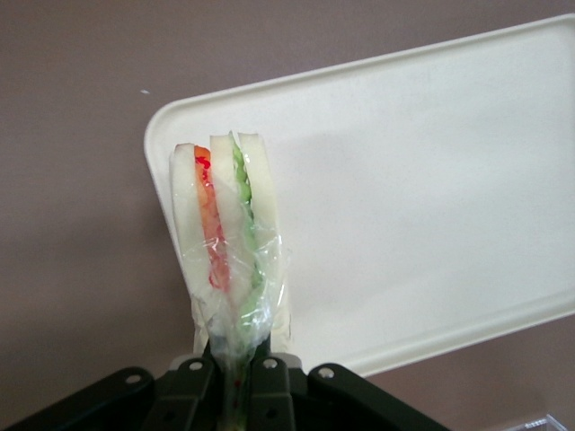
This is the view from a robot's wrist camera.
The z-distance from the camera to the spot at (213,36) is ten inches.
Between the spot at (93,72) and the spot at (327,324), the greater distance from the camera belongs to the spot at (327,324).
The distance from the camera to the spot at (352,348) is thirteen inches.
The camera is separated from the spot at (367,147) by eleven inches.
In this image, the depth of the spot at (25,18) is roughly ten inches.
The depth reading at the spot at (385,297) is twelve inches.
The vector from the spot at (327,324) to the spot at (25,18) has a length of thirteen inches.
